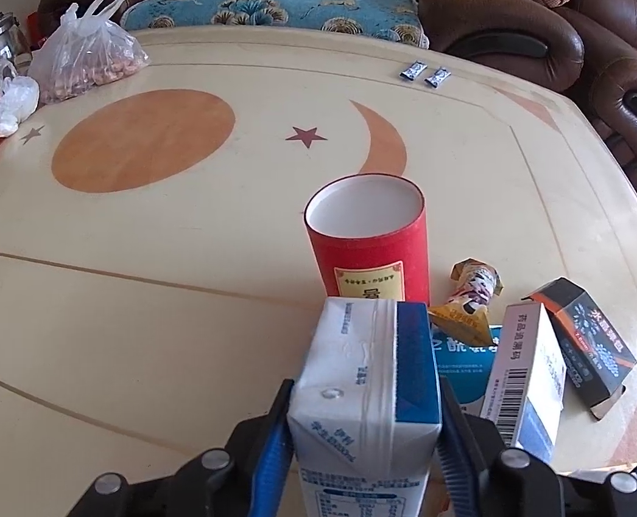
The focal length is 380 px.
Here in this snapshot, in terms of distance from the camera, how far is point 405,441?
0.286 ft

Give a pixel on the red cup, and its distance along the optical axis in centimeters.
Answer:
(367, 247), 14.5 centimeters

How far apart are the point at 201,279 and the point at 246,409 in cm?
9.3

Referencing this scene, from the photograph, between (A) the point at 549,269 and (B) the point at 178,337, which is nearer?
(B) the point at 178,337

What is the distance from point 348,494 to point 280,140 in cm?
31.3

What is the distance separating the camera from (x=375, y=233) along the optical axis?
0.474ft

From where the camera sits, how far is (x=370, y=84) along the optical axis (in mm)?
450

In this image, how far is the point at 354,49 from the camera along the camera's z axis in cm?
53.5

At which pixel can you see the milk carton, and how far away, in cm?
(364, 423), 8.8 cm

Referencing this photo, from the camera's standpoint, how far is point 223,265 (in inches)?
9.84

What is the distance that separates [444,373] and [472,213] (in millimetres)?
170

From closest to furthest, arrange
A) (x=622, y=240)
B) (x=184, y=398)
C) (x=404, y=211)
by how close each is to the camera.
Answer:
1. (x=404, y=211)
2. (x=184, y=398)
3. (x=622, y=240)

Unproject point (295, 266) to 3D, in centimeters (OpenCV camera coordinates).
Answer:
(-1.6, 0.5, 25.4)

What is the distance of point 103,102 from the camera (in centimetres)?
40.0

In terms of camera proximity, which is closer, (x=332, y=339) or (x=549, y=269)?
(x=332, y=339)

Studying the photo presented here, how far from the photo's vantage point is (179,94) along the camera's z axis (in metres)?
0.405

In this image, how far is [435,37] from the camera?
89.2cm

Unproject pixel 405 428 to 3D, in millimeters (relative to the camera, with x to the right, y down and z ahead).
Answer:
(21, 43, 86)

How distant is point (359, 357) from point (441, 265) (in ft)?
0.575
